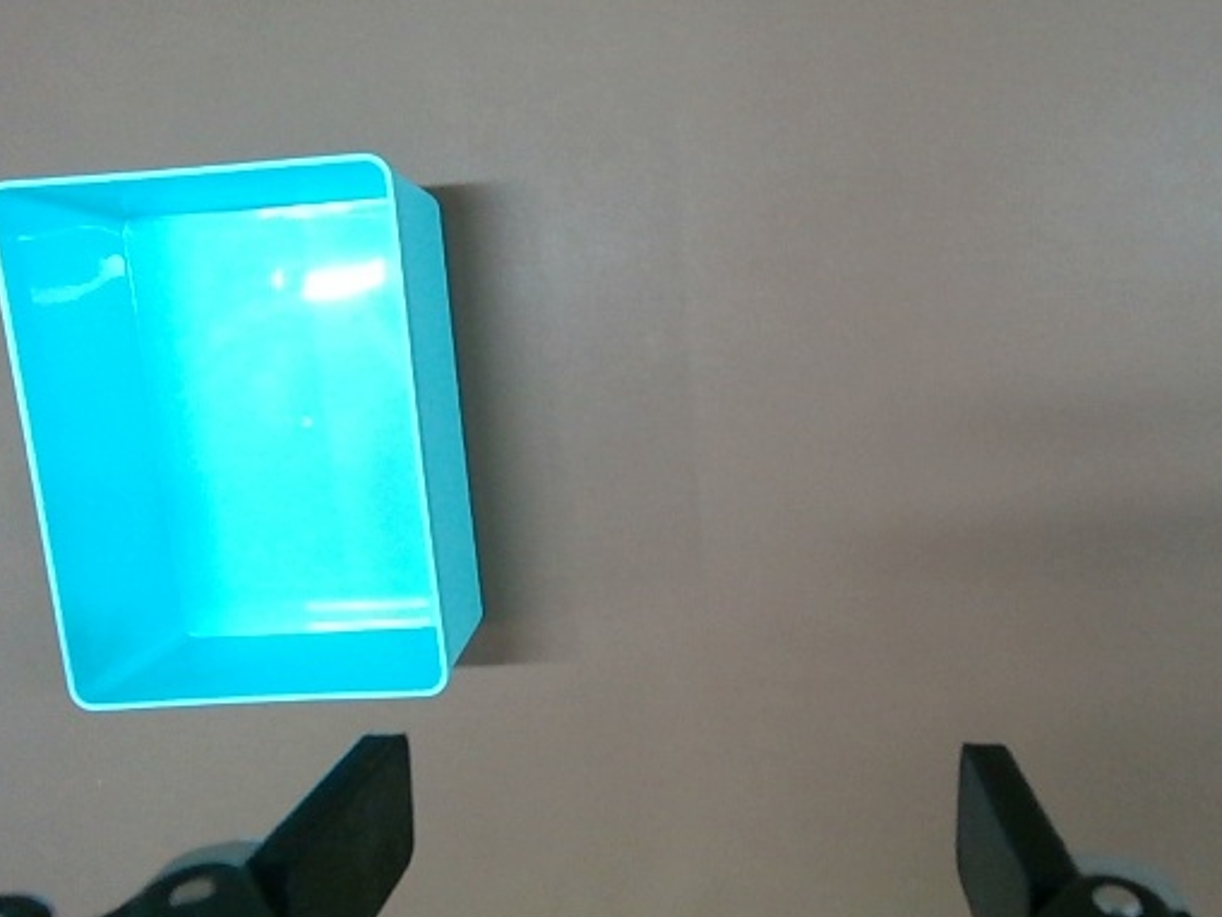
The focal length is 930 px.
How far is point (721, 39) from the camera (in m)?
0.599
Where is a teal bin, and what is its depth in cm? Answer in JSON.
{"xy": [234, 339], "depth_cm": 63.9}
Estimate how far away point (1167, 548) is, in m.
0.638
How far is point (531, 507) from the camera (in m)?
0.648
